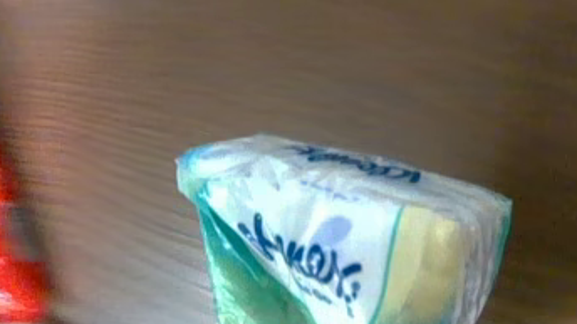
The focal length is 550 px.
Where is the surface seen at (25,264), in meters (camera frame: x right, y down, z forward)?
(-0.128, 0.052, 0.292)

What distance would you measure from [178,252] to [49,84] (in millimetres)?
113

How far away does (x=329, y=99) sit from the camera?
14.4 cm

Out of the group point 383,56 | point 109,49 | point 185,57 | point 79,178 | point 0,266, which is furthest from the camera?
point 0,266

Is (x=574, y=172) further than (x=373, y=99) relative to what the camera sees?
No

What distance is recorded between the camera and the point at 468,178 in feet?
0.378

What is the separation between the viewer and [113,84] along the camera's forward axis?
0.226 metres

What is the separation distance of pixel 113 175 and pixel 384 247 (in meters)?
0.186

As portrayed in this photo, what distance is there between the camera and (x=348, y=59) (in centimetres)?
13.8

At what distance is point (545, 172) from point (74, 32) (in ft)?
0.668

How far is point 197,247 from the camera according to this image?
7.75 inches

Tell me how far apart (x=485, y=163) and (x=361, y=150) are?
0.035m

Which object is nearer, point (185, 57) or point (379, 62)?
point (379, 62)

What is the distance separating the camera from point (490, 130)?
0.362 feet

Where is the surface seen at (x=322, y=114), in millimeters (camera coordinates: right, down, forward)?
(10, -12, 146)

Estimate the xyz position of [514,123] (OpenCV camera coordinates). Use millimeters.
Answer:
(46, -8, 106)

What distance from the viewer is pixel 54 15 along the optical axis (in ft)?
0.841

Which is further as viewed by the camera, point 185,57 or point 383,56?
point 185,57

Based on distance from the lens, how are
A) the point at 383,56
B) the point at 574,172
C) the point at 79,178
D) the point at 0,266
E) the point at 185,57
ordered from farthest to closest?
the point at 0,266, the point at 79,178, the point at 185,57, the point at 383,56, the point at 574,172

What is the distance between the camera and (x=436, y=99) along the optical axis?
0.120 m

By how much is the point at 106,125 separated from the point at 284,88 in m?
0.105

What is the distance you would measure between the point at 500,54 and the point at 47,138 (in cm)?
23.0

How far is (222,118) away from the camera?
0.585 ft
